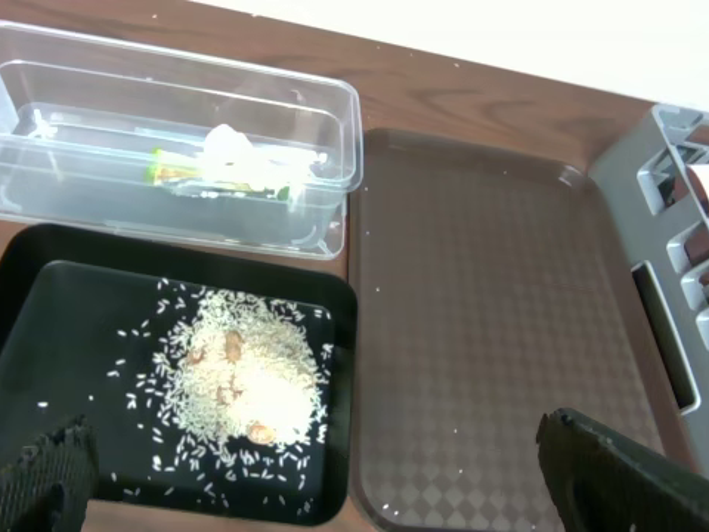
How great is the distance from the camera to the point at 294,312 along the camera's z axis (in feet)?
1.346

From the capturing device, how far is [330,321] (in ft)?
1.361

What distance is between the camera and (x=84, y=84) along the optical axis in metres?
0.416

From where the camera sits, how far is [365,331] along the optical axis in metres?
0.418

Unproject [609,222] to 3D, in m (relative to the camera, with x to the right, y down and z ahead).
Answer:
(0.283, -0.049, 0.558)

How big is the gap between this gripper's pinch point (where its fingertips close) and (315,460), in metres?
0.281

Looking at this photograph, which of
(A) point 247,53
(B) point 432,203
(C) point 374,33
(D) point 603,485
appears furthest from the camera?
(C) point 374,33

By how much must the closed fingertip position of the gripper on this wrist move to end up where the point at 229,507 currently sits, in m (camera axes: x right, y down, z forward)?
(-0.077, 0.131, 0.226)

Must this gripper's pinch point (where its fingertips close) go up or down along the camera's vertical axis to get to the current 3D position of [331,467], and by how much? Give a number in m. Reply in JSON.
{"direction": "down", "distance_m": 0.111}

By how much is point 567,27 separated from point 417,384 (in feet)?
1.739

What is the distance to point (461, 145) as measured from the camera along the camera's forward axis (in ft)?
1.842

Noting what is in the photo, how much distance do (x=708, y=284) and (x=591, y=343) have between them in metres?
0.109

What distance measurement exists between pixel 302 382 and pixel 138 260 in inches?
6.55

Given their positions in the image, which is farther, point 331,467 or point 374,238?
point 374,238

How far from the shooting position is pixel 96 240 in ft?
1.198

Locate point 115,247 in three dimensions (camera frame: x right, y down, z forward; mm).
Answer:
(-192, -15, 370)

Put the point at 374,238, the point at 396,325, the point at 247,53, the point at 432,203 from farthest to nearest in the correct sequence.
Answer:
the point at 247,53 → the point at 432,203 → the point at 374,238 → the point at 396,325

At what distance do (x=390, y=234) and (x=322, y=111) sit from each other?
5.31 inches

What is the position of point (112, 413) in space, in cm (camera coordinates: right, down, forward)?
(-17.4, 10.6, 33.0)

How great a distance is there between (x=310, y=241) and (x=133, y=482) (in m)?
0.238

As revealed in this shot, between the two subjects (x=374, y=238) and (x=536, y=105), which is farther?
(x=536, y=105)

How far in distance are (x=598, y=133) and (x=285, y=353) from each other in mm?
533

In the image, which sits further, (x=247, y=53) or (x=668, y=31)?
(x=668, y=31)

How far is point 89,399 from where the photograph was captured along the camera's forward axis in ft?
1.085

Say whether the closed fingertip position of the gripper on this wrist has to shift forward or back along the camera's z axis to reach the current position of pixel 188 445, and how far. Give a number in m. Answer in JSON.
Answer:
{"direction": "forward", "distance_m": 0.238}

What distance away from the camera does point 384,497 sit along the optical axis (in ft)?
1.155

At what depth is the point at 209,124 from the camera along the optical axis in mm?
462
